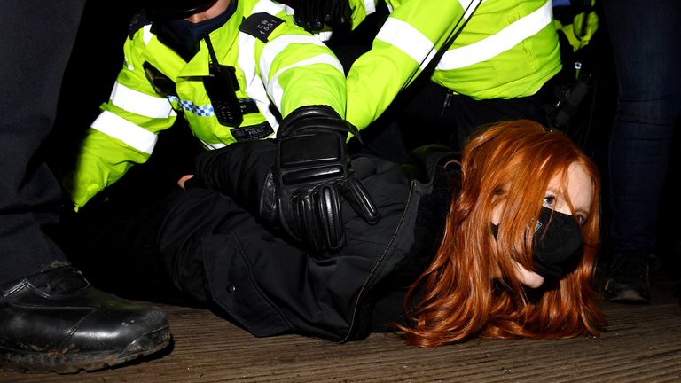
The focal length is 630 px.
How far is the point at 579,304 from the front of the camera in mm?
1441

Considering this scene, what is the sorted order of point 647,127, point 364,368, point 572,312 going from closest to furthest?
1. point 364,368
2. point 572,312
3. point 647,127

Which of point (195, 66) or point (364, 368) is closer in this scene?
point (364, 368)

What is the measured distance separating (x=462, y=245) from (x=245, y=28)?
783 mm

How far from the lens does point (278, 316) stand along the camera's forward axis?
1.29 meters

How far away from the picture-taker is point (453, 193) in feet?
4.42

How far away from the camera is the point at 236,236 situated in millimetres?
1349

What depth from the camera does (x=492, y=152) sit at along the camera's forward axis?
4.44 feet

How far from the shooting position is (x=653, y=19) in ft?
5.41

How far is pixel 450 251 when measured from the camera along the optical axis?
1.32 meters

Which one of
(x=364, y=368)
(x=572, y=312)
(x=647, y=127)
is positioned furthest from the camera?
(x=647, y=127)

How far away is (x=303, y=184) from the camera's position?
1159 millimetres

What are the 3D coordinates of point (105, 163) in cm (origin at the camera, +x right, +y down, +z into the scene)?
(-66, -8, 179)

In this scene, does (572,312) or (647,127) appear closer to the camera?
(572,312)

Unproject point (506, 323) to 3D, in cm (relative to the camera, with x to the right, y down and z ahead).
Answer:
(37, 29, 140)

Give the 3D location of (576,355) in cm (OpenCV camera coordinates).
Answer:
(47, 33, 127)

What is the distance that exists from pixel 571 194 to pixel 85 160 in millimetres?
1267

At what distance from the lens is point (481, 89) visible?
180 cm

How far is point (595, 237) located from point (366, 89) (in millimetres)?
610

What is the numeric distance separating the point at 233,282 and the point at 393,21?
0.73 meters

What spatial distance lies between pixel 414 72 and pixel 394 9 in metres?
0.26

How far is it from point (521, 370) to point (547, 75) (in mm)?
977
